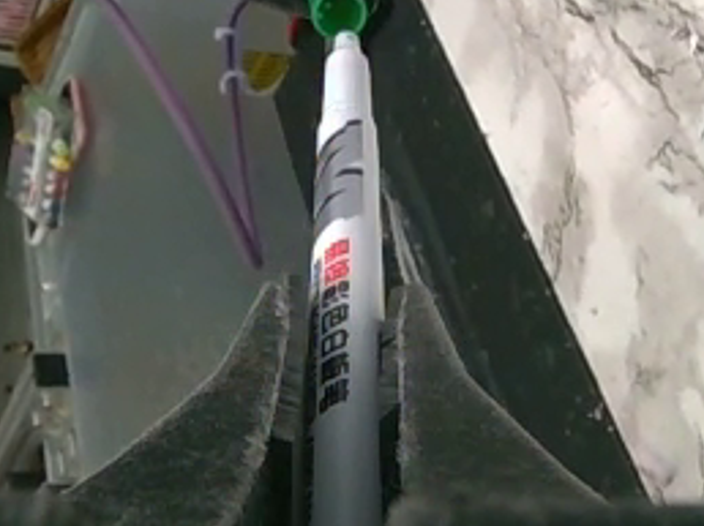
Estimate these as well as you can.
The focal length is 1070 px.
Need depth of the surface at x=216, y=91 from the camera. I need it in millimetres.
Roughly 662 millimetres
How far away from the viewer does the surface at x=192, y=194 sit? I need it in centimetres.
Roughly 68.6 centimetres
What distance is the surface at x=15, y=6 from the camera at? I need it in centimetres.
Roughly 256.5 centimetres
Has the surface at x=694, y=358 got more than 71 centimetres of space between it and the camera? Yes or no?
No
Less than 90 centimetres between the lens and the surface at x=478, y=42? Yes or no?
Yes
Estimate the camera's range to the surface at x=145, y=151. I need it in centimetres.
Roughly 77.1 centimetres
